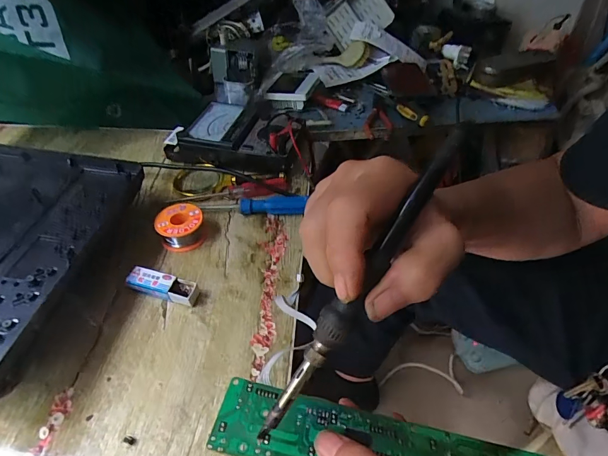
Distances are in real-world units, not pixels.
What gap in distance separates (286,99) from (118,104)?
285 millimetres

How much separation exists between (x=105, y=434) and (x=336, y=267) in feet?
0.827

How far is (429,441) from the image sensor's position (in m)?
0.233

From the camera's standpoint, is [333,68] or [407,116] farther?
[333,68]

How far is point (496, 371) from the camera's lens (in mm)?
788

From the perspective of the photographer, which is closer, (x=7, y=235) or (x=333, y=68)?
(x=7, y=235)

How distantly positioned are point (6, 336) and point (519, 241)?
1.473ft

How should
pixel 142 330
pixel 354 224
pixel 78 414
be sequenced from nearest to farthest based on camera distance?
pixel 354 224, pixel 78 414, pixel 142 330

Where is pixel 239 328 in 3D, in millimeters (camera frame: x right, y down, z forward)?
(-63, 99, 363)

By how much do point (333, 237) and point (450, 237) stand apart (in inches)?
2.70

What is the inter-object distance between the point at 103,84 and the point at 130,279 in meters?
0.386

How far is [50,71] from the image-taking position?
478mm

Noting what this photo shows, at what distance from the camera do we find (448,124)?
71.2 cm

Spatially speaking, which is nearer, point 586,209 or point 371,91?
point 586,209

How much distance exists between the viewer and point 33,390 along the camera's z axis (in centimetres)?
32.0

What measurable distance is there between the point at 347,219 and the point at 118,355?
0.914 feet

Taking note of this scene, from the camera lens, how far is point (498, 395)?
77.3cm

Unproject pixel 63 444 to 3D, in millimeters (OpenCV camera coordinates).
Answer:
(-191, 172, 294)

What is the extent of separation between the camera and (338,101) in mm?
714

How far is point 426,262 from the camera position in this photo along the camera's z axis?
0.654ft

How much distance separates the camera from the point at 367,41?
76.6cm

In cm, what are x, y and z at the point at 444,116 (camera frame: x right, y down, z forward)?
(27.1, -21.5, 71.5)

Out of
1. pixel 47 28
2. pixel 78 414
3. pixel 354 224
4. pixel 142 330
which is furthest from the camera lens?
pixel 47 28
